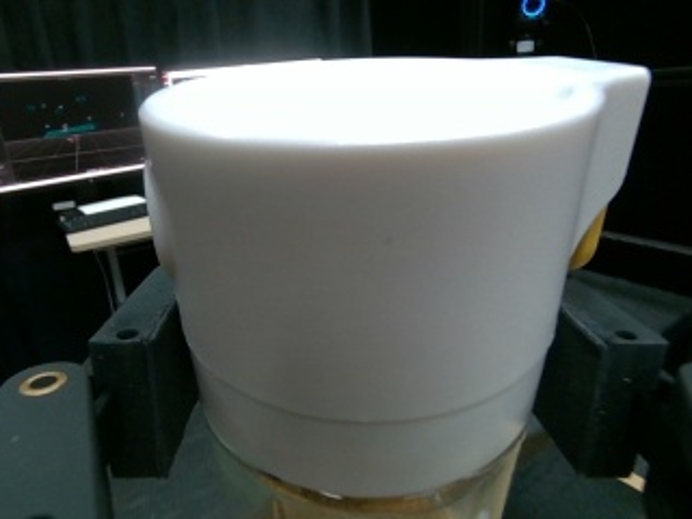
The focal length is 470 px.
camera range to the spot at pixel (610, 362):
3 in
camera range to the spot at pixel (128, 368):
3 in
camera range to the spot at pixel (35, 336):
62 in
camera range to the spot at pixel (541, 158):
2 in
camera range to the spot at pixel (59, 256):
62 in
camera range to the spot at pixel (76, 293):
62 in
